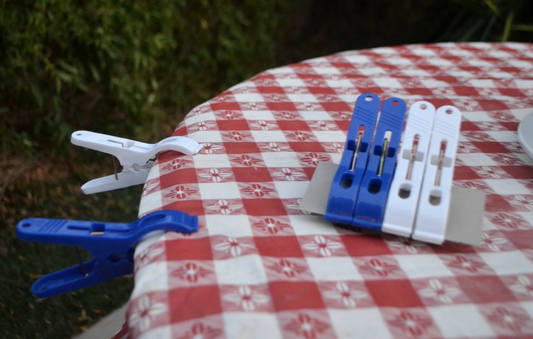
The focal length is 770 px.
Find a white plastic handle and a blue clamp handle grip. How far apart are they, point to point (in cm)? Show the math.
White plastic handle: at (408, 171), depth ≈ 60.4 cm
Blue clamp handle grip: at (98, 245), depth ≈ 57.8 cm
Difference across the image ≈ 24.4 cm
Depth difference = 60.4 - 57.8 = 2.6 cm
Total distance = √(difference across the image² + depth difference²) = √(24.4² + 2.6²) = 24.5 cm
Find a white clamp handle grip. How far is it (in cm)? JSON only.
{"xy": [438, 177], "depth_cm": 60.5}
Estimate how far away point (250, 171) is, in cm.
66.1
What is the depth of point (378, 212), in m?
0.576
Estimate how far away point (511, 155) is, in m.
0.718
